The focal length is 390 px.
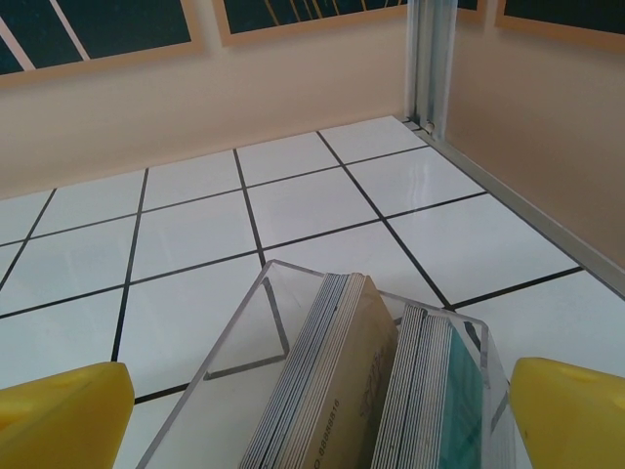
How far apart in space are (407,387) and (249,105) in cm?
40.2

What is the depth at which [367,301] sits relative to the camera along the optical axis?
0.512 ft

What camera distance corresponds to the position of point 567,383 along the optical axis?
75 mm

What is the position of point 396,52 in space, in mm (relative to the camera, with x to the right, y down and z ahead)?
(104, -229, 471)

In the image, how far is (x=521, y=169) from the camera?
1.210ft

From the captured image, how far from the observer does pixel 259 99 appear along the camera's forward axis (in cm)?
45.7

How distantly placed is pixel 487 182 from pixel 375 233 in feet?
0.493

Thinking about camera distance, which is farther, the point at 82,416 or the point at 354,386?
the point at 354,386

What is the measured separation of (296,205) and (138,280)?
14.1 centimetres

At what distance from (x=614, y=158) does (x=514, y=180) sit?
0.351 feet

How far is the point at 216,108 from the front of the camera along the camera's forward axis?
1.476 ft

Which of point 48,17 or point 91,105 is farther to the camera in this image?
point 91,105

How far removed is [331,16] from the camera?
433 millimetres

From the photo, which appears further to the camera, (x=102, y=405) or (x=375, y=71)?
(x=375, y=71)

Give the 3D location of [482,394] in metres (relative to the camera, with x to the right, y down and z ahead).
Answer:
(0.065, 0.059, 0.146)

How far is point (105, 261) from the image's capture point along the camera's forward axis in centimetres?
30.6

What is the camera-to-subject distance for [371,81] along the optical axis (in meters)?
0.481

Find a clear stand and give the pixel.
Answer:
[256, 333]
